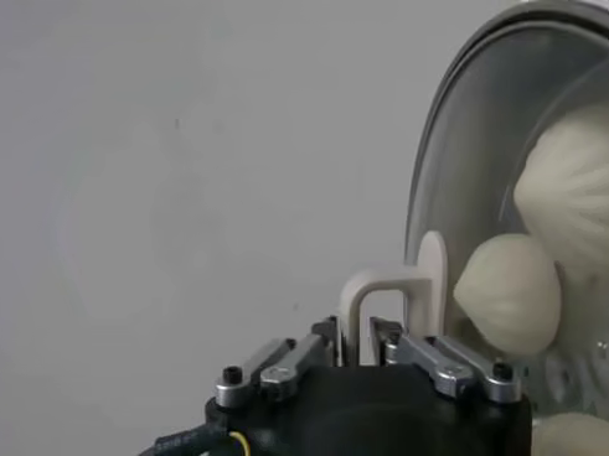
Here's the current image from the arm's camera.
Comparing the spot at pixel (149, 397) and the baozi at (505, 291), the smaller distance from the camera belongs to the baozi at (505, 291).
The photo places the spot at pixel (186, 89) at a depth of 48cm.
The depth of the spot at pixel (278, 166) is 49cm.
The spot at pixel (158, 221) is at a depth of 50cm.
